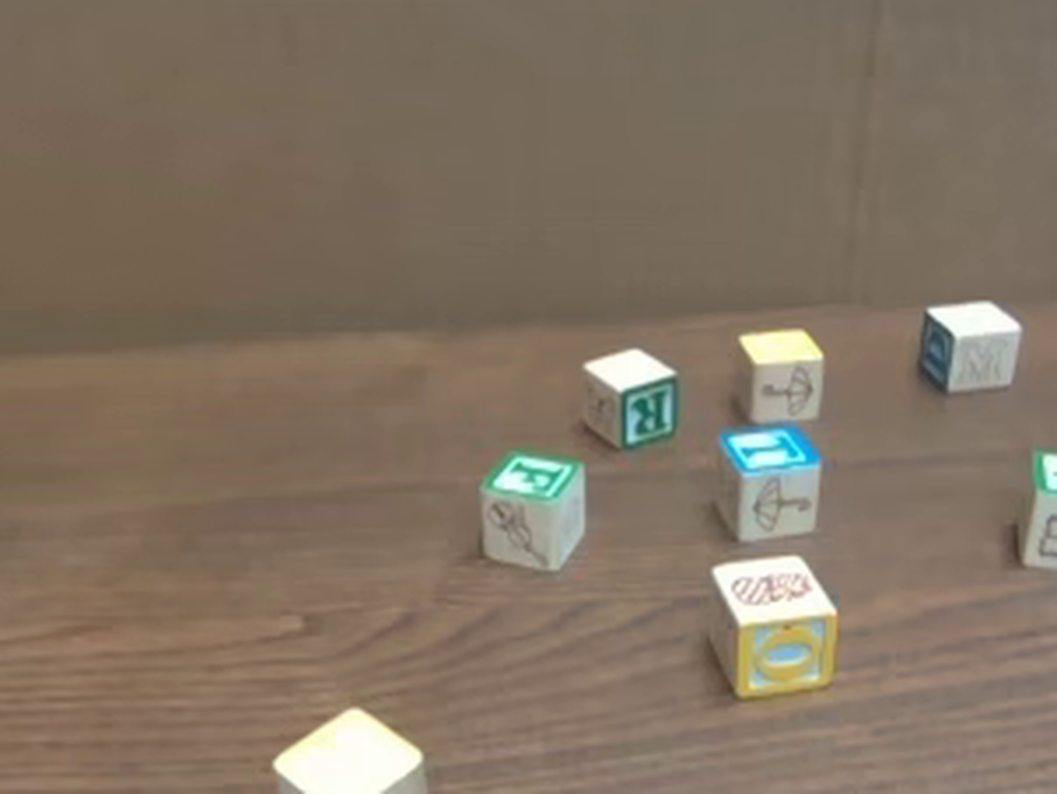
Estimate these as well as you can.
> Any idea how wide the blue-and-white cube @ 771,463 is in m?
0.035 m.
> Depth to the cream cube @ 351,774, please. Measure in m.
0.296 m.
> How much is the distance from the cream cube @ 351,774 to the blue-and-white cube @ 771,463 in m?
0.204 m.
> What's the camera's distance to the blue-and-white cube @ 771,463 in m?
0.416 m.
